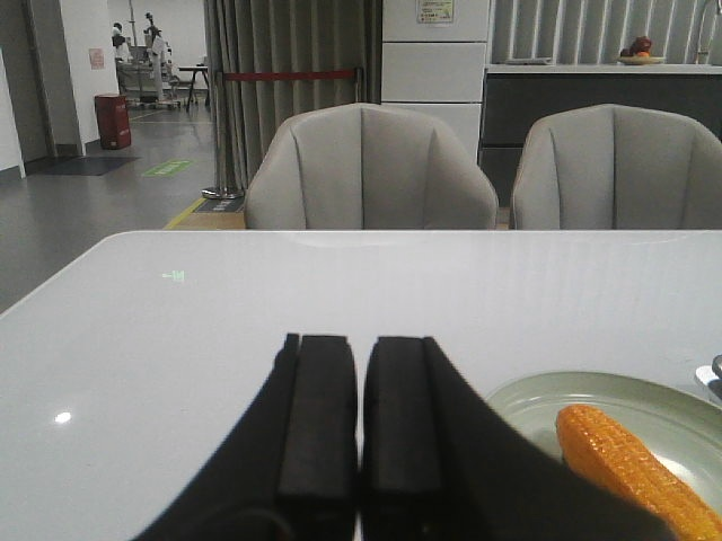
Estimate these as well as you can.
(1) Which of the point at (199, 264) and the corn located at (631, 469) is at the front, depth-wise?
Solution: Looks like the corn located at (631, 469).
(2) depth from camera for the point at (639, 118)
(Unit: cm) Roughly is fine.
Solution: Depth: 116 cm.
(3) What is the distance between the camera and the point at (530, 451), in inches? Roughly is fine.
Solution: I'd say 3 in.
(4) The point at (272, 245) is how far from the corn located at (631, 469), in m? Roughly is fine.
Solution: Straight line: 0.58 m.
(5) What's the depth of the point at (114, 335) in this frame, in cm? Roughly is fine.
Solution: 56 cm, roughly.
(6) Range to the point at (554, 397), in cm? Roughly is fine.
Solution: 43 cm or so.
